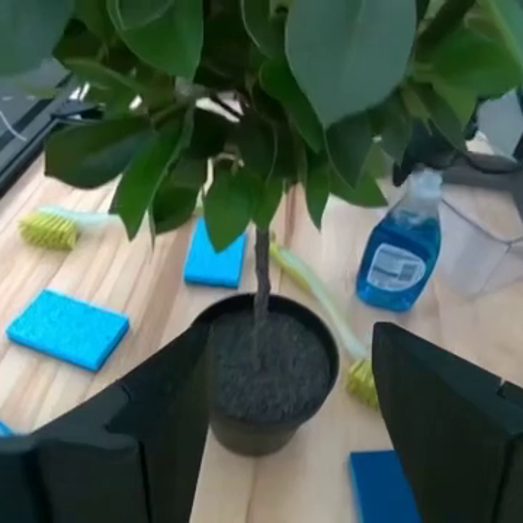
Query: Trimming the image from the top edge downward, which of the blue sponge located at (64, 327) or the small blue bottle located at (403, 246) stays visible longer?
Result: the blue sponge
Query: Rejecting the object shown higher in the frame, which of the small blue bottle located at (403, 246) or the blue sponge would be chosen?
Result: the blue sponge
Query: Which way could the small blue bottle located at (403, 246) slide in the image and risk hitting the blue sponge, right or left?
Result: left
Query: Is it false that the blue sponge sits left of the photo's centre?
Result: no
